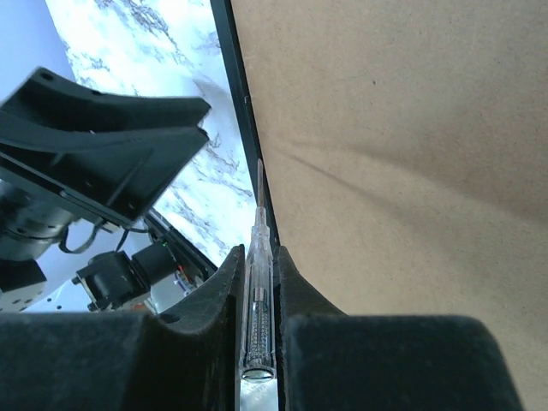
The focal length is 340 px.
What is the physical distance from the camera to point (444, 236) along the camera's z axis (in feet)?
0.54

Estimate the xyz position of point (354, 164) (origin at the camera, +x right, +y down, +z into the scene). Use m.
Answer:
(0.043, -0.024, 0.187)

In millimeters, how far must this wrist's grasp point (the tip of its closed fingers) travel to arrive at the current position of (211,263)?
359

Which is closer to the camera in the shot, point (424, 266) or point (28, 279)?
point (424, 266)

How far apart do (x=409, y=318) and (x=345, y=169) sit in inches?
6.52

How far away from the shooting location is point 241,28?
203 millimetres

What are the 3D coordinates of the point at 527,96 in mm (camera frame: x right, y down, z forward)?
(88, -39, 116)

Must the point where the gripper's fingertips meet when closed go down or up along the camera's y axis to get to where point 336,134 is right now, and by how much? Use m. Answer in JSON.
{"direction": "up", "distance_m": 0.060}

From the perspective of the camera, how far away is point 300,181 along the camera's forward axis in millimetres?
229

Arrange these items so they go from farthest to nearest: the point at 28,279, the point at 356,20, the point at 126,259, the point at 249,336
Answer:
1. the point at 126,259
2. the point at 28,279
3. the point at 356,20
4. the point at 249,336

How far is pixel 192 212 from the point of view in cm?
43.9

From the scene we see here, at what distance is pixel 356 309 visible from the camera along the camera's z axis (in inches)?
9.73

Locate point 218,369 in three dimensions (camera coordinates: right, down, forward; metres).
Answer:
(-0.011, 0.030, 0.063)

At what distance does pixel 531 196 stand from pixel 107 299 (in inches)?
19.87

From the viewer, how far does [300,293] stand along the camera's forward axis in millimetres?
89

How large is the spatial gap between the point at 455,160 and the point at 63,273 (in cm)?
86.1

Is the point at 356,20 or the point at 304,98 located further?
the point at 304,98

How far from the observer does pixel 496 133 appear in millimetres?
128

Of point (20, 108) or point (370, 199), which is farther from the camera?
point (20, 108)

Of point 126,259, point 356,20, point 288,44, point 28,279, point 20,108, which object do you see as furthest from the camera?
point 126,259

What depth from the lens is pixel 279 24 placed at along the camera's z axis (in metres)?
0.18

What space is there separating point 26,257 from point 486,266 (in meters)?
0.33

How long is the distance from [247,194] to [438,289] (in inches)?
7.10

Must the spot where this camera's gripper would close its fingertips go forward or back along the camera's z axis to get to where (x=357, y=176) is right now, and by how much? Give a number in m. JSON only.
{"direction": "forward", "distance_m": 0.040}

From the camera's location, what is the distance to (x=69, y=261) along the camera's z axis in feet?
2.50

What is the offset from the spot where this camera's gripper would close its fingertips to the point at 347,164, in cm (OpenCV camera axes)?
(4.6, -4.4, 4.2)

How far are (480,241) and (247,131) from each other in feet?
0.53
